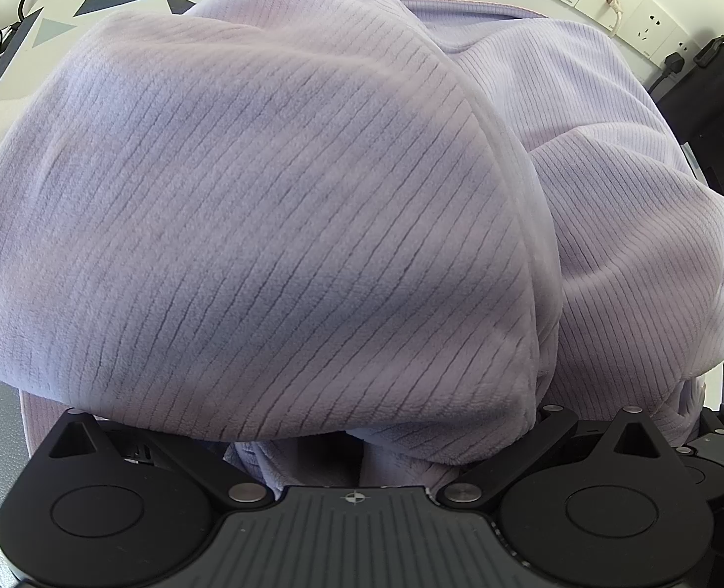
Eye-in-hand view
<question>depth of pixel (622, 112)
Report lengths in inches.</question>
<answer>7.1 in</answer>
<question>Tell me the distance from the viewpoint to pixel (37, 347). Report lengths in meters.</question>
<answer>0.084 m</answer>
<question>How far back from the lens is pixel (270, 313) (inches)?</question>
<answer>3.2 in</answer>
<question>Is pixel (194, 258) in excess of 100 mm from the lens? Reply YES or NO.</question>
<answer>NO</answer>
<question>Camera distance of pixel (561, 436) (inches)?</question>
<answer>3.0 in</answer>
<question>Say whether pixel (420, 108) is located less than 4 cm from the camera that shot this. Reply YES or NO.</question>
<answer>NO</answer>
